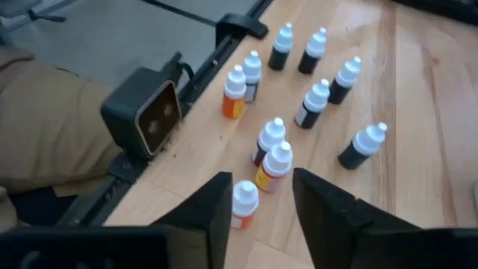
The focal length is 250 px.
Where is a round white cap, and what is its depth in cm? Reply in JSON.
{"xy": [347, 75], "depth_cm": 21.9}
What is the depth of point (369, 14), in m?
0.37
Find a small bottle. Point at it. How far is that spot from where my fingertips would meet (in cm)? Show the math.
Where the fingertips would meet: at (264, 176), depth ≈ 10.9 cm
Small bottle: at (364, 146), depth ≈ 17.9 cm
Forward = object depth - fingertip depth = 17.9 - 10.9 = 7.0 cm
Right of the fingertips ≈ 8.0 cm
Down from the fingertips ≈ -1.0 cm
Total distance = √(forward² + right² + down²) = √(7.0² + 8.0² + (-1.0)²) = 10.7 cm
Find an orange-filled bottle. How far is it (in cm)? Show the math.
Position in the image: (234, 87)
Opposite edges: (224, 90), (245, 93)
Apparent span = √((245 - 224)² + (93 - 90)²) = 21 px
True span ≈ 1.7 cm
Distance from the camera = focal length × true span / apparent span = 250 × 1.7 / 21 = 20.2 cm
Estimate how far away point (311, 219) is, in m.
0.09
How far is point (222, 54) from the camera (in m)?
0.27
